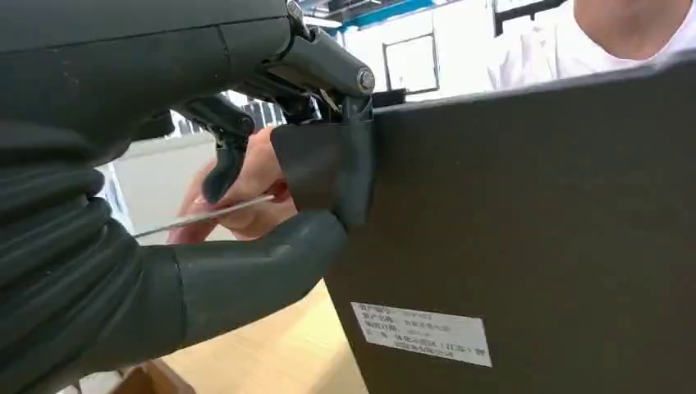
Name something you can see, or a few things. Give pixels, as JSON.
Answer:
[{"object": "thin white card", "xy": [205, 217]}]

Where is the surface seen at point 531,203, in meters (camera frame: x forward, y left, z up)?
(0.113, -0.056, 0.000)

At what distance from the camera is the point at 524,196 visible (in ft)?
0.371

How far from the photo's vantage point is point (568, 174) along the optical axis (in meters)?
0.103

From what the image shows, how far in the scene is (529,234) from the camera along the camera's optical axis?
4.66 inches

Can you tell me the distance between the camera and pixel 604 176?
0.325 feet

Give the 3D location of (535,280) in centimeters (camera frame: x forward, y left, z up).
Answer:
(12.6, -6.4, -2.8)

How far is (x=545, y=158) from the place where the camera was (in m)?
0.104

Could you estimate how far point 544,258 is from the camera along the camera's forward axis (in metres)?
0.120

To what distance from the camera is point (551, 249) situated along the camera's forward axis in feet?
0.385

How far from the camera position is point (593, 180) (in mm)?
101
